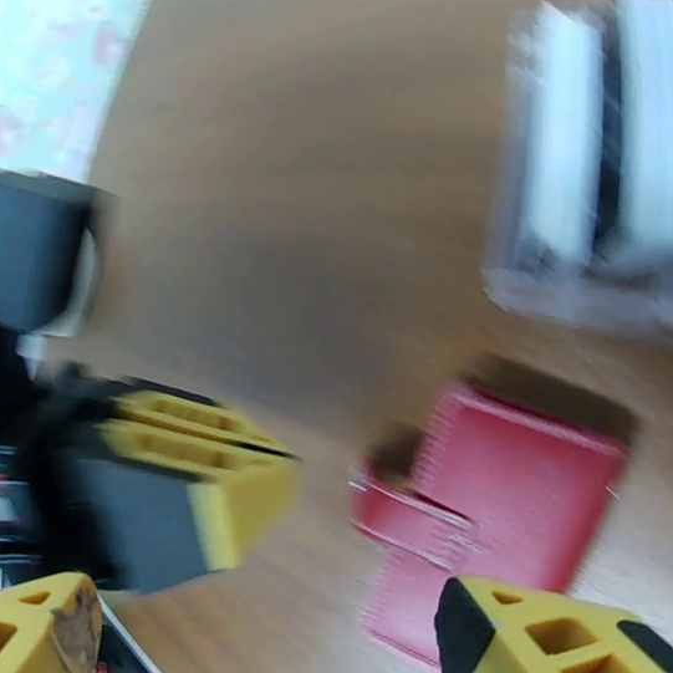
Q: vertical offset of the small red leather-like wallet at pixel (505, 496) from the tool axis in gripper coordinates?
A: Down by 4.8 centimeters.
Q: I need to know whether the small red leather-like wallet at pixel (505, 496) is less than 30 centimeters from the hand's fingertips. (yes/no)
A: Yes.
